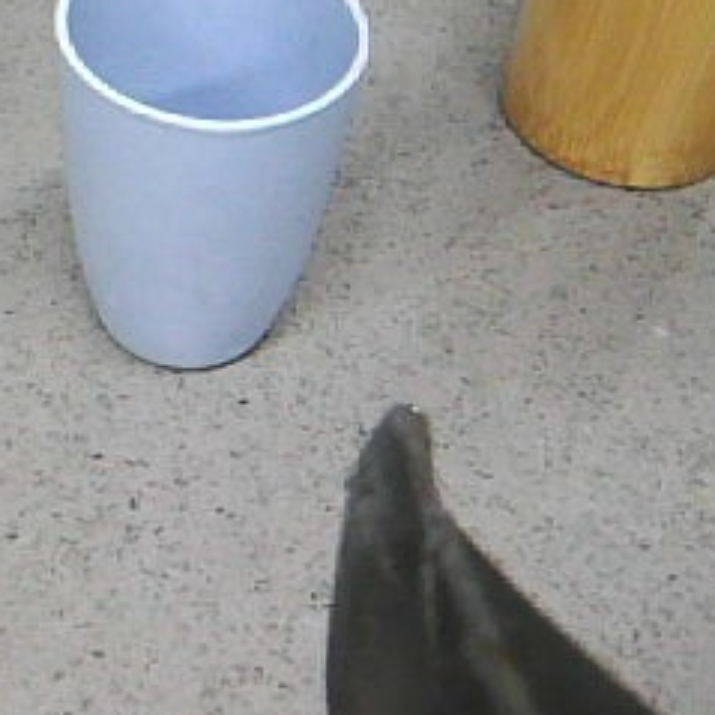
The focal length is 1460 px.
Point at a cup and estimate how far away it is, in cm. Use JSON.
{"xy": [213, 46], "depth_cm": 41.1}
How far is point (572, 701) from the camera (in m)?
0.086
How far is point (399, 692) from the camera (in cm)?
10.6
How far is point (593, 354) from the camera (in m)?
0.439
